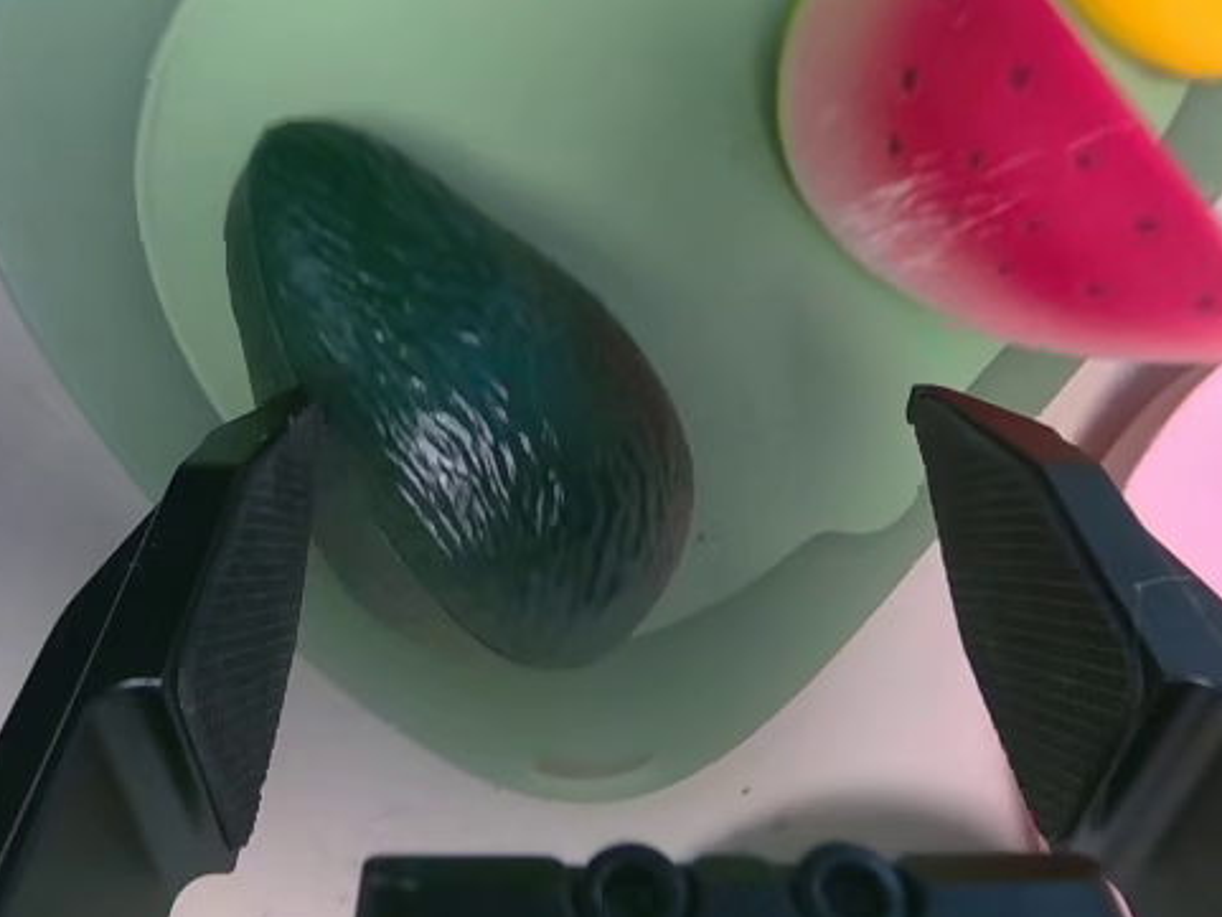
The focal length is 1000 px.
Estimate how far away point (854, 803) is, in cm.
21.3
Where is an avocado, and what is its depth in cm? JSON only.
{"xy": [476, 425], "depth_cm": 12.9}
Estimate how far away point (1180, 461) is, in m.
0.239
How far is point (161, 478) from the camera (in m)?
0.165
